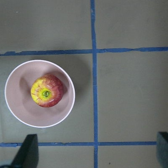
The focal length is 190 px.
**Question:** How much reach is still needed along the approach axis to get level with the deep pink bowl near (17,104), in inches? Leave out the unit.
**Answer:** 10.8

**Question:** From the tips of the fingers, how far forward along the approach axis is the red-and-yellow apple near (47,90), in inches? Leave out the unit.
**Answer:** 10.1

